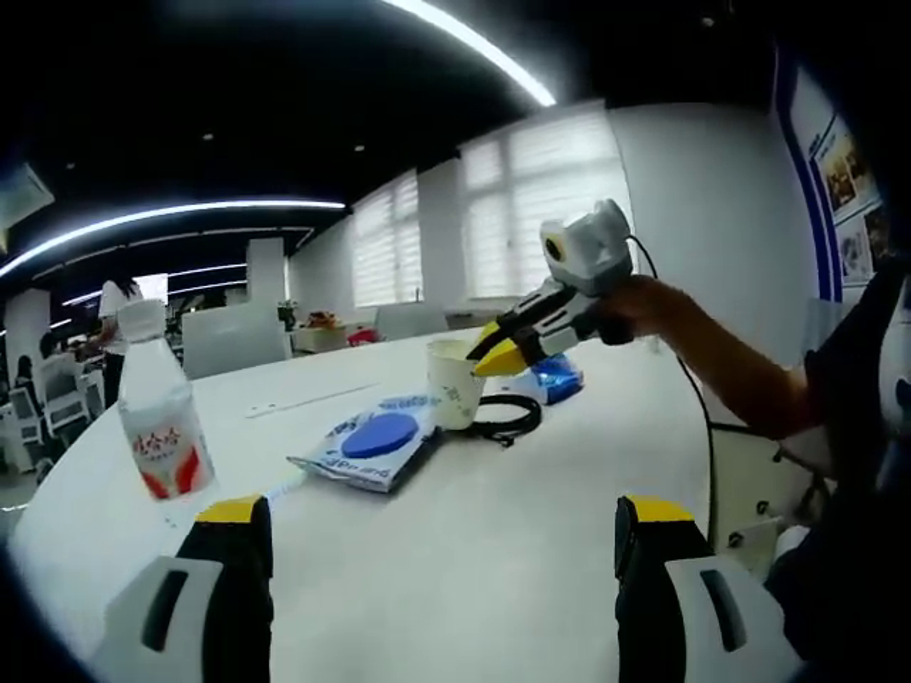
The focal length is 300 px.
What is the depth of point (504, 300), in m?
2.780
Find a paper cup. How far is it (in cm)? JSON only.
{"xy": [457, 390], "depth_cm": 30.7}
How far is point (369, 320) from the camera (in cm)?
421.6
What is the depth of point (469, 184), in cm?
276.3
